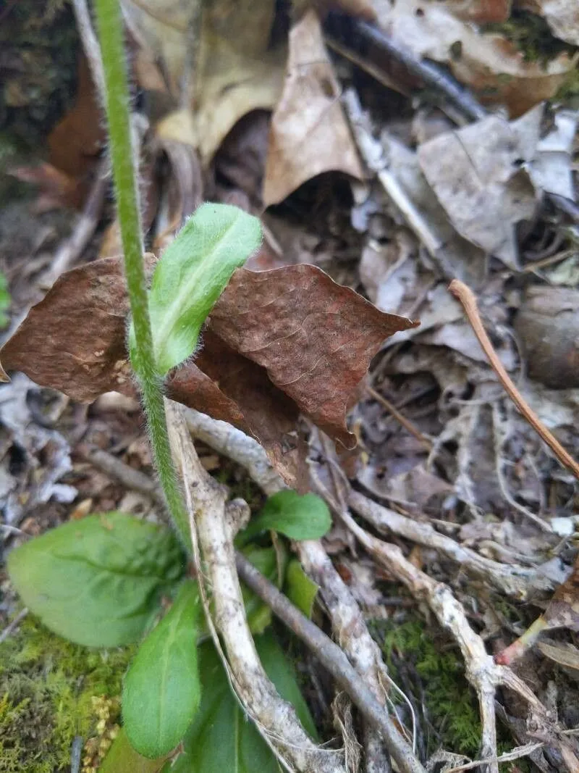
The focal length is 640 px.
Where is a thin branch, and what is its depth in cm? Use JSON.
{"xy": [449, 549], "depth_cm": 18.2}
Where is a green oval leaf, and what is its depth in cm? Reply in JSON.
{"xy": [97, 577], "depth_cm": 18.3}
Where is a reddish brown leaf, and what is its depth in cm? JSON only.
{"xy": [305, 337], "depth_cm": 16.2}
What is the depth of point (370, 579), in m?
0.190
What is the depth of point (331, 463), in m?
0.208
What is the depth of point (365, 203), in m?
0.247
